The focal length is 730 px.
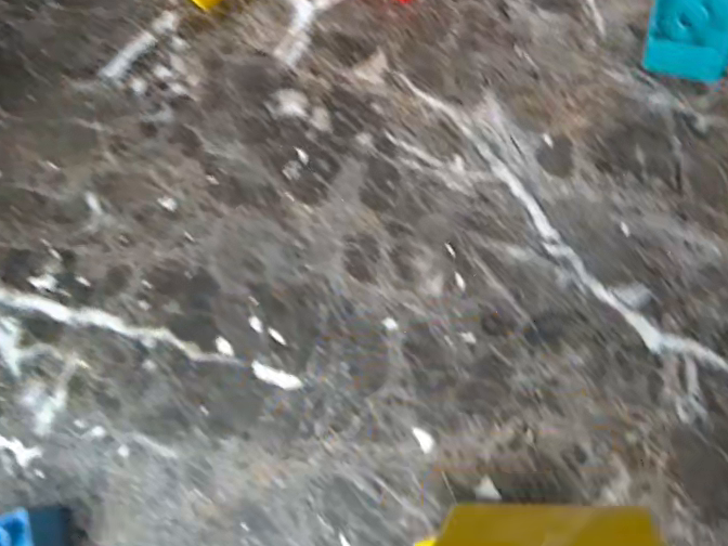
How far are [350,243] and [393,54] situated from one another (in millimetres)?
78

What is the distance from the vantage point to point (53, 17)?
343mm

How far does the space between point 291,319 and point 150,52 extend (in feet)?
0.42

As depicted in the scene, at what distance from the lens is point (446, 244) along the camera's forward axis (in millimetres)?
282

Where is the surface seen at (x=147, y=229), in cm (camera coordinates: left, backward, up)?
(7.9, -31.0, 1.7)

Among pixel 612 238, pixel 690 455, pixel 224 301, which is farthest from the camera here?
pixel 224 301

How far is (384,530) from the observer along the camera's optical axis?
0.26 m

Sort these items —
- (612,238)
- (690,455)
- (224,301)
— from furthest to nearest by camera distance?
(224,301)
(612,238)
(690,455)

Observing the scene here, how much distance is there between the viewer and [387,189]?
11.52 inches

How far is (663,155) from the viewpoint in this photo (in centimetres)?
27.1

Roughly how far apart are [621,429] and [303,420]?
0.11 m

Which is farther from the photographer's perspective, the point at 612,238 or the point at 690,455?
the point at 612,238

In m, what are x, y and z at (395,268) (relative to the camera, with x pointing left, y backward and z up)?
(-0.015, -0.284, 0.002)

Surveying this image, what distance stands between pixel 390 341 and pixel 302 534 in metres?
0.07

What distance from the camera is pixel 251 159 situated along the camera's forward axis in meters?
0.31

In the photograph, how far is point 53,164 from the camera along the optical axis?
0.33 meters

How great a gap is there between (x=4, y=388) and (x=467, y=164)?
184 millimetres

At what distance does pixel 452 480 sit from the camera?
0.26m

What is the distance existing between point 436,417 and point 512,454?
0.098 ft

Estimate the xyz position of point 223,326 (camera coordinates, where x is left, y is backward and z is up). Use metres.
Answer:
(0.048, -0.293, -0.017)

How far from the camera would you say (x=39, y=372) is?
0.30 meters

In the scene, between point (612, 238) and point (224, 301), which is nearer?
point (612, 238)
